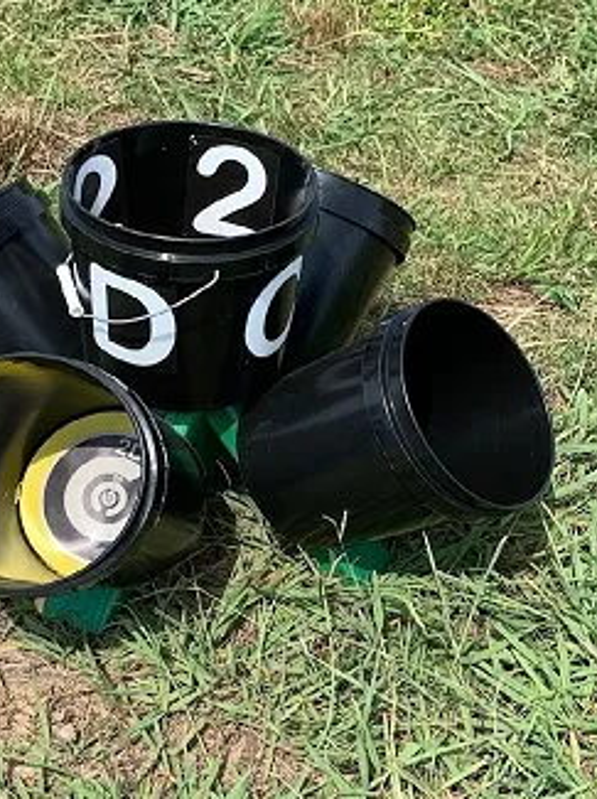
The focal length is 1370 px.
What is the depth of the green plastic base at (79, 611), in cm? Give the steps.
Opposite edges: (37, 609), (122, 595)
Actual size ~ 12.4 cm
Size in the image = sqrt((122 - 37)**2 + (609 - 595)**2) = 86 px
Distance from the camera = focal length * actual size / size in the image = 1370 * 12.4 / 86 = 197.5 cm
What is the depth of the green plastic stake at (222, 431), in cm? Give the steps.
Opposite edges: (207, 414), (236, 459)
Actual size ~ 8.0 cm
Size in the image = sqrt((236 - 207)**2 + (459 - 414)**2) = 54 px
Distance from the camera = focal length * actual size / size in the image = 1370 * 8.0 / 54 = 203.0 cm
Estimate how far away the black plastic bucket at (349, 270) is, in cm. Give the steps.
Opposite edges: (323, 169), (287, 372)
Actual size ~ 31.9 cm
Size in the image = sqrt((323 - 287)**2 + (372 - 169)**2) = 206 px
Distance from the camera = focal length * actual size / size in the image = 1370 * 31.9 / 206 = 212.2 cm
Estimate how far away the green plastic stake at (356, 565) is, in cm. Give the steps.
Opposite edges: (319, 566), (390, 552)
Actual size ~ 10.6 cm
Size in the image = sqrt((390 - 319)**2 + (566 - 552)**2) = 72 px
Distance from the camera = focal length * actual size / size in the image = 1370 * 10.6 / 72 = 201.7 cm
